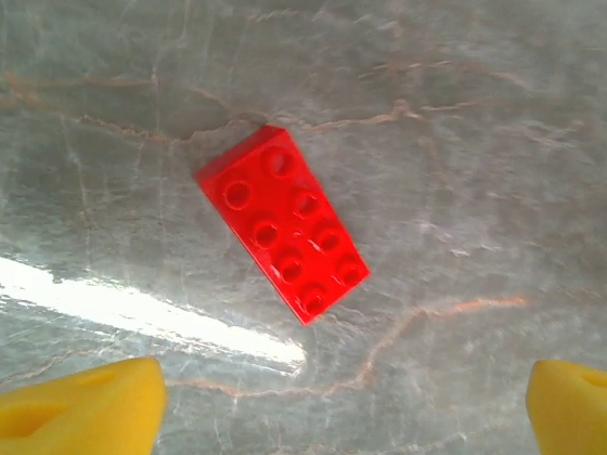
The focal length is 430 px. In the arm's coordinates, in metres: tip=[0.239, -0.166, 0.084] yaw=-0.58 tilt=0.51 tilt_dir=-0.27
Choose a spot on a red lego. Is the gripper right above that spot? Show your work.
Red lego: at (261, 185)
Spot straight below the gripper: (267, 284)
Offset right in the picture ≈ 0.001 m
Offset up in the picture ≈ 0.033 m
Picture right, in the arm's axes = (cos(yaw), sin(yaw)) = (cos(-0.58), sin(-0.58)) = (0.836, -0.548)
Picture up, in the arm's axes = (-sin(yaw), cos(yaw)) = (0.548, 0.836)
Move = offset right * picture right + offset up * picture up = 0.001 * (0.836, -0.548) + 0.033 * (0.548, 0.836) = (0.019, 0.027) m
Goal = tip + move = (0.239, -0.166) + (0.019, 0.027) = (0.258, -0.139) m
Length of the move = sqrt(0.019^2 + 0.027^2) = 0.033 m
Lined up (within 0.02 m)? 0.033 >= 0.02, so no
